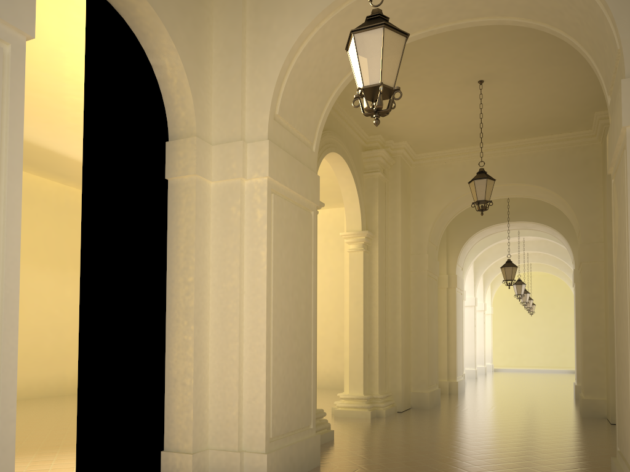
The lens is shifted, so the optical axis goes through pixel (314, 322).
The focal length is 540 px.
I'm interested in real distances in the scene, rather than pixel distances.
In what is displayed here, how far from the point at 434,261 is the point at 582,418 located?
5.36 metres

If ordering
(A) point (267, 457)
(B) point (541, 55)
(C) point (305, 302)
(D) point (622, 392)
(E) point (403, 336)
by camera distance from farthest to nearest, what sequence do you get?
(E) point (403, 336), (B) point (541, 55), (C) point (305, 302), (A) point (267, 457), (D) point (622, 392)

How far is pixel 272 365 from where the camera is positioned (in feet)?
20.5

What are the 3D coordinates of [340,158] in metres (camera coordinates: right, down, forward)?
(0.54, -3.45, 11.36)

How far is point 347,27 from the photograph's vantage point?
6416 millimetres

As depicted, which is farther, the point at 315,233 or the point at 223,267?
the point at 315,233

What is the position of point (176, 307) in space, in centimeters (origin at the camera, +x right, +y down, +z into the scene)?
(-158, -16, 616)

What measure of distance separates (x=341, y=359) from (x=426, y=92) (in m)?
10.9

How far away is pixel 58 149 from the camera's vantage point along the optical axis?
14.0m

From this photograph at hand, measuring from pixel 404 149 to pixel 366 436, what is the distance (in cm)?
735

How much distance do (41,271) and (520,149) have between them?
549 inches

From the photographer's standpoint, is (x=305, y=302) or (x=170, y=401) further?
(x=305, y=302)

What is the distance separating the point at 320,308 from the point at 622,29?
15.6 m

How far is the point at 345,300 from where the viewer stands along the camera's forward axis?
12953 mm

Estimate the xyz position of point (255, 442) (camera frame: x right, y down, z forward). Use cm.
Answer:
(-68, 137, 613)

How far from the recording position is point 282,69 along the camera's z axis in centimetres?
620

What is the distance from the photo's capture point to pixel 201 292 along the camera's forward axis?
6.19 metres

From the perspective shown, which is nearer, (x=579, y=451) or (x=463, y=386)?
(x=579, y=451)

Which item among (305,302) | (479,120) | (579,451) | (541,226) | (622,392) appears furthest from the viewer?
(541,226)

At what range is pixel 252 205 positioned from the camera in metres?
6.27

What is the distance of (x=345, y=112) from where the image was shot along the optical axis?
11.4m

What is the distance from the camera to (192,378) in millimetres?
6030

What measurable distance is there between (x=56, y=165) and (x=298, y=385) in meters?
12.2
